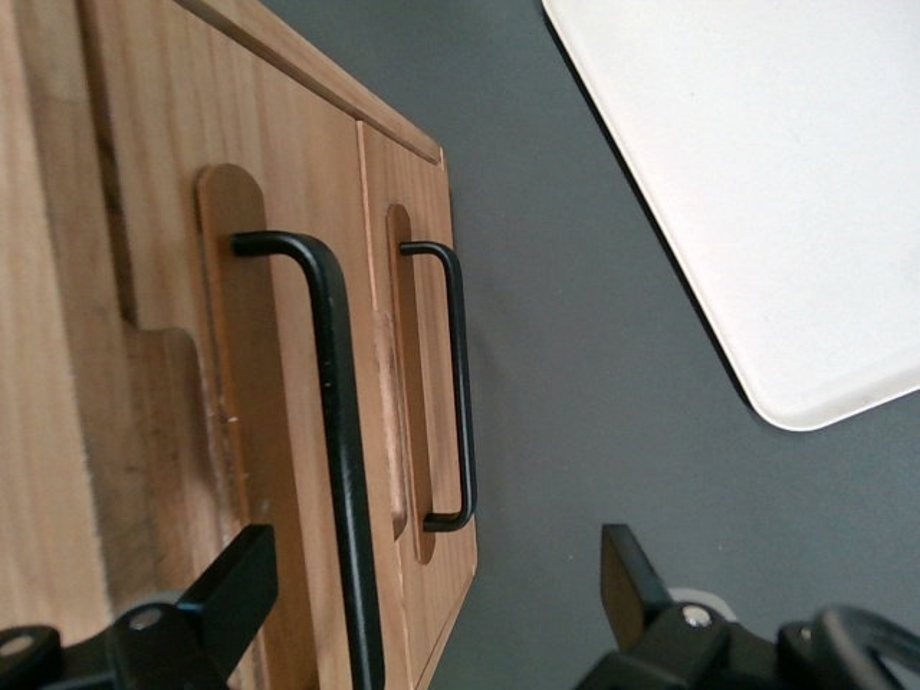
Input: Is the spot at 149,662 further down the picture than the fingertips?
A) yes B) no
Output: A
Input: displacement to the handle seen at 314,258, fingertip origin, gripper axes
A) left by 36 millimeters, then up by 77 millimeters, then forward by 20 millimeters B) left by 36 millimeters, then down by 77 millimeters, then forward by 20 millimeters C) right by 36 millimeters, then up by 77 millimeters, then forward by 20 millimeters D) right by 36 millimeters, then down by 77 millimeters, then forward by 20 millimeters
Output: A
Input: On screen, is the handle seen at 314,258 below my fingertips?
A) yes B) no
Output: B
